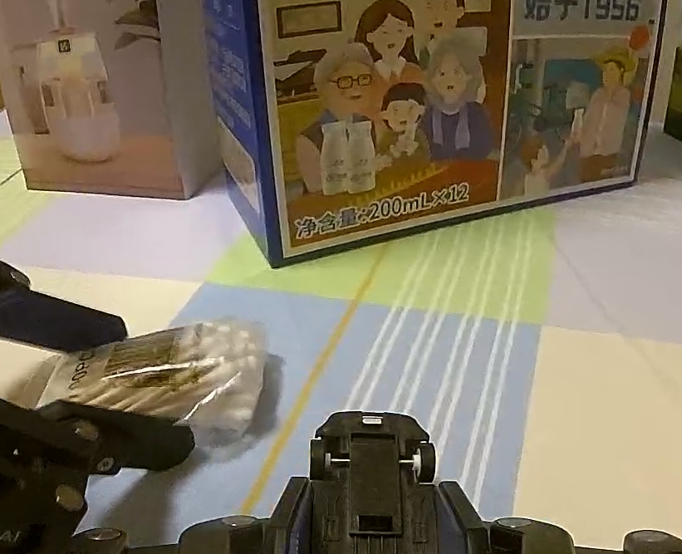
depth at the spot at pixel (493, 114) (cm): 27.9
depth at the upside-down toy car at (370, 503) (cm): 12.5
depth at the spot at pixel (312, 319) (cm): 24.8
